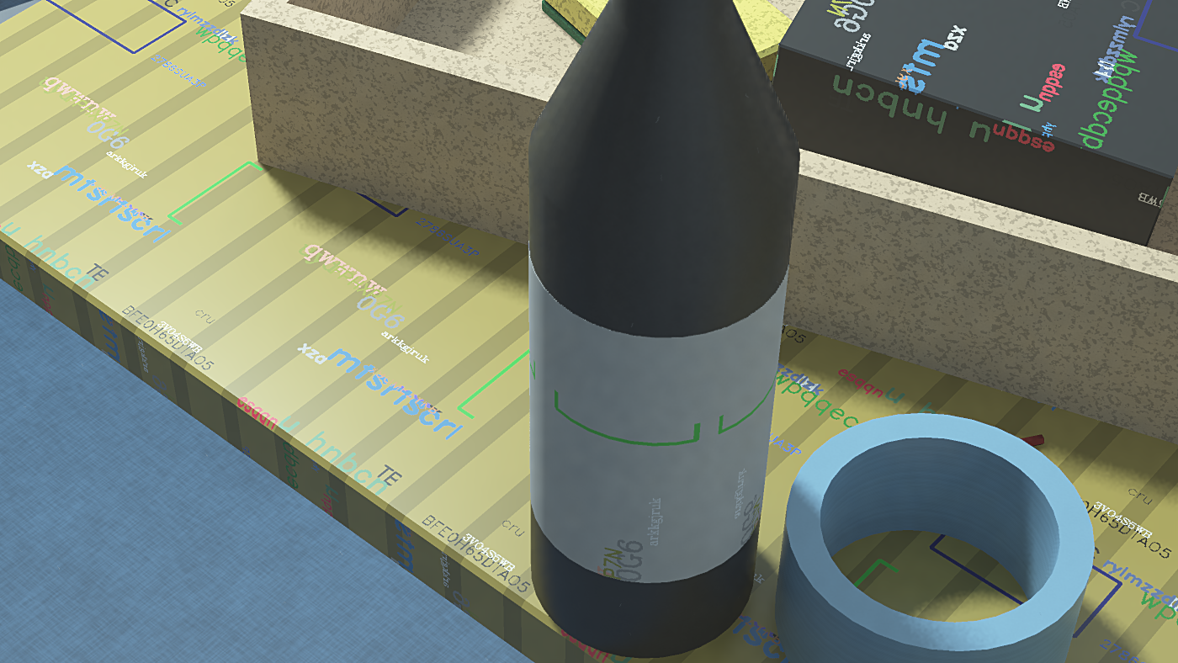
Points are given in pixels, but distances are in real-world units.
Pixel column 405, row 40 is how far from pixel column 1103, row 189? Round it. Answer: Going straight from pixel column 1103, row 189 to pixel column 405, row 40 covers 0.27 metres.
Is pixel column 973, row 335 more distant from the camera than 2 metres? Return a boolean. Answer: False
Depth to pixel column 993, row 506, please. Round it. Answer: Seen from the camera, pixel column 993, row 506 lies at a depth of 0.73 metres.
